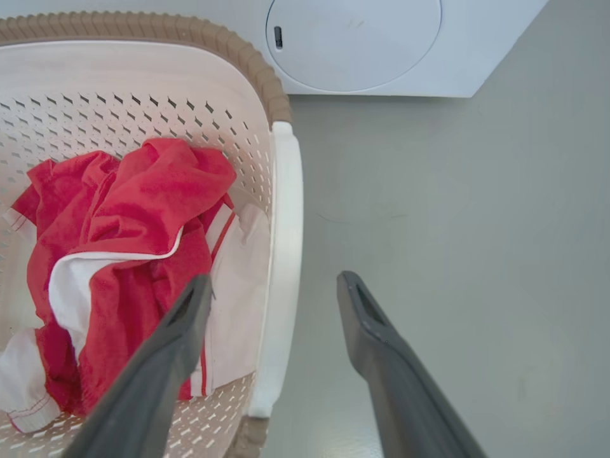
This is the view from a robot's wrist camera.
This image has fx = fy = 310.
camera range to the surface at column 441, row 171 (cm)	27.3
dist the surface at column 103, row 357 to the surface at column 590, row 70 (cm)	44.2
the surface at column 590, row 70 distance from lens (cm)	29.1
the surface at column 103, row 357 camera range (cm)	15.7
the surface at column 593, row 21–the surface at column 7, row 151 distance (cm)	51.9
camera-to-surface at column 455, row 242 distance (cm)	26.3
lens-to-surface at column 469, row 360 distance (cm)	24.6
